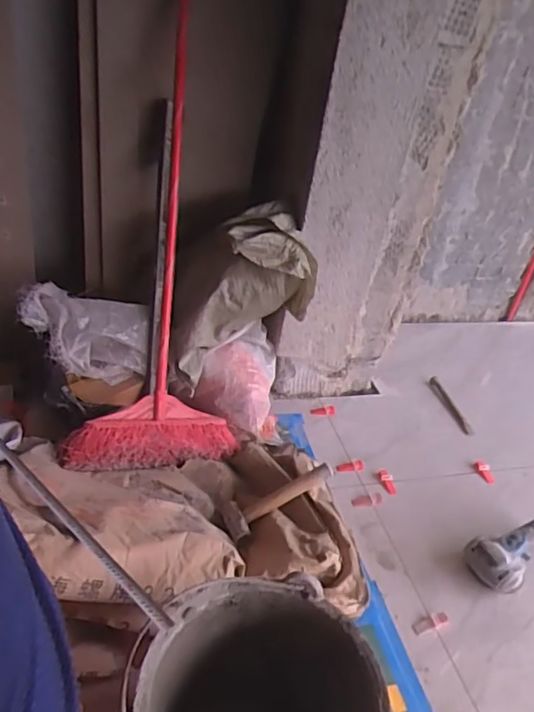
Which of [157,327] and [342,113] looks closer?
[342,113]

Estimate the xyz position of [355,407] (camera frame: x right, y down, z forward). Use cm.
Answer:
(25.2, 14.7, 155.5)

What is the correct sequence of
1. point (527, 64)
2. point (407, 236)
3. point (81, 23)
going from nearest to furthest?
1. point (81, 23)
2. point (407, 236)
3. point (527, 64)

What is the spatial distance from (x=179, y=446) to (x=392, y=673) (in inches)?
23.27

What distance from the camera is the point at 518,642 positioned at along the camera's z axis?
3.389 ft

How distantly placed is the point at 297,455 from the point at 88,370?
512 millimetres

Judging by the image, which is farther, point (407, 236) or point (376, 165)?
point (407, 236)

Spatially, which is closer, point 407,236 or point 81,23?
point 81,23

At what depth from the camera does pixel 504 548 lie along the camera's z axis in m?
1.112

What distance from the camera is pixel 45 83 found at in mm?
1186

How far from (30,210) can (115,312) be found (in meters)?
0.350

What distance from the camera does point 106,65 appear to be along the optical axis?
115.4 cm

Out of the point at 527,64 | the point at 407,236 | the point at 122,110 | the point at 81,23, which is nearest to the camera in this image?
the point at 81,23

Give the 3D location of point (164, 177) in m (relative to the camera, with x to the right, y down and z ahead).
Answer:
(-0.234, -0.405, 1.239)

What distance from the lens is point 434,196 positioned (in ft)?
4.386

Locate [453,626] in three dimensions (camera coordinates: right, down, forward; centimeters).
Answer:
(35.8, 52.1, 104.7)

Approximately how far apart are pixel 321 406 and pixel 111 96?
924 mm

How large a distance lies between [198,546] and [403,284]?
885mm

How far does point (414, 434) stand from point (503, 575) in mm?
453

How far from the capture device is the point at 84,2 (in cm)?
106.6

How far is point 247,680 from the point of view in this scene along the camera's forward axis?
0.775 m

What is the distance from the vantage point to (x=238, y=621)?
0.830 meters

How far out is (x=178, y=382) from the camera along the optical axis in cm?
129.2
